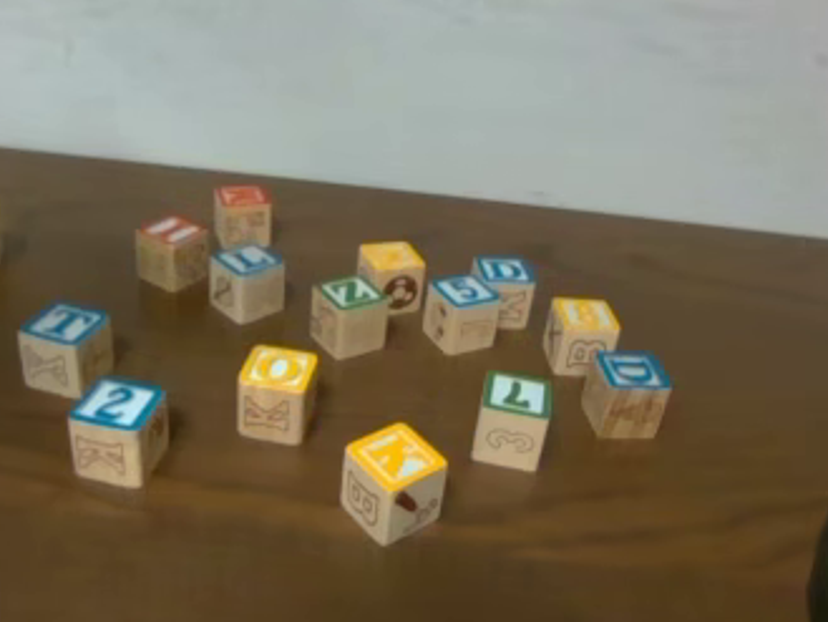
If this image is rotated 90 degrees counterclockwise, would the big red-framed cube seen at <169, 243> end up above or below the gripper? Below.
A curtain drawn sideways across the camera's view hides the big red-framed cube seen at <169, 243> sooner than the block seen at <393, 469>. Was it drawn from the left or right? Left.
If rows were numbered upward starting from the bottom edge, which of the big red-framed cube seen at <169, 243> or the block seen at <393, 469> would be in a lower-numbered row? The block.
